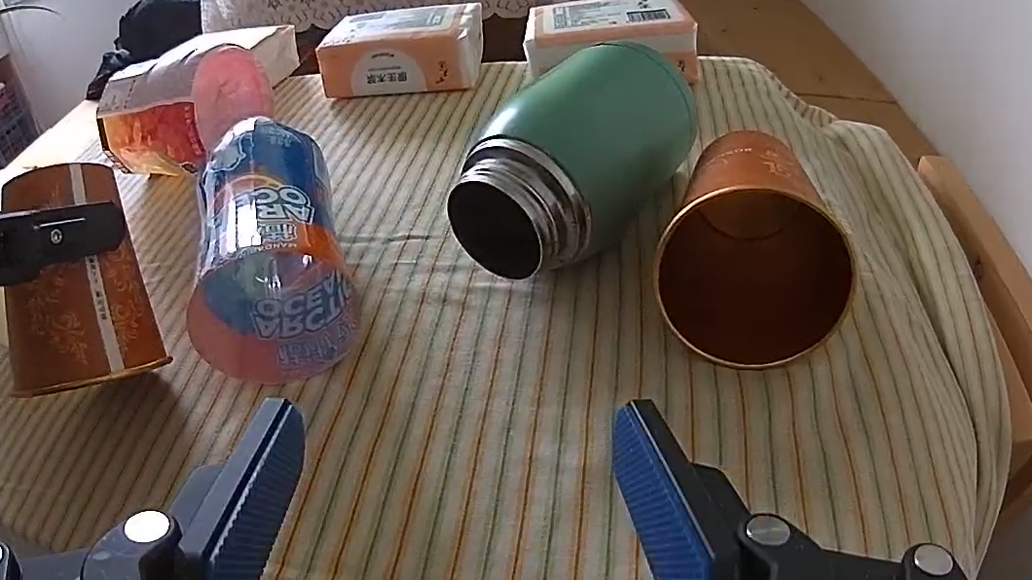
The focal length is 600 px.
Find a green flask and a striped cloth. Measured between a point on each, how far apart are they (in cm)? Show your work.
Green flask: pixel (569, 160), depth ≈ 22.2 cm
Striped cloth: pixel (455, 559), depth ≈ 17.2 cm
Difference in the image plane ≈ 13.8 cm
Depth difference = 22.2 - 17.2 = 5.0 cm
Straight-line distance = √(difference in the image plane² + depth difference²) = √(13.8² + 5.0²) = 14.7 cm
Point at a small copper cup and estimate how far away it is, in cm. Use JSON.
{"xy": [753, 269], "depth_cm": 24.4}
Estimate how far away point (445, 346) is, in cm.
24.2
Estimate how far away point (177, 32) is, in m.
1.342
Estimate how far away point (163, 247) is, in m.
0.323
